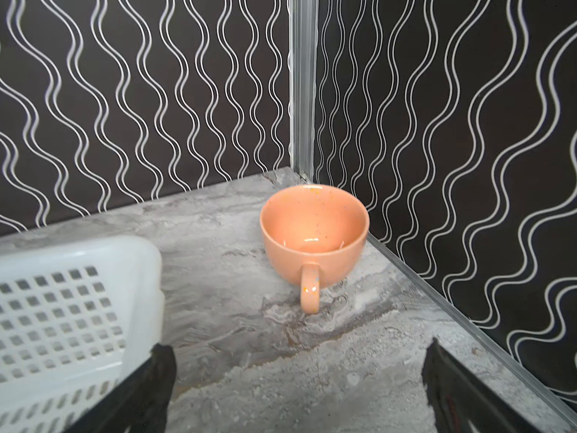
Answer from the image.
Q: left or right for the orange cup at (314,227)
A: right
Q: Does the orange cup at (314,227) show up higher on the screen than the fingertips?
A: yes
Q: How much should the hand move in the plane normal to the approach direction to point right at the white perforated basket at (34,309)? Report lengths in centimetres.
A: left: 19.5 and down: 5.4
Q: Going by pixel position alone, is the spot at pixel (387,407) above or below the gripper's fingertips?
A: below
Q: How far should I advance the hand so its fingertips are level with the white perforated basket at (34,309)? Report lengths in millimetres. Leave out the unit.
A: 76
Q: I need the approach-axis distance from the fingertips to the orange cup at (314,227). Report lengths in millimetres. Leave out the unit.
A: 227
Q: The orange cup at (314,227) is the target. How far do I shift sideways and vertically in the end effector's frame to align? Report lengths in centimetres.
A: right: 2.2 and down: 7.4
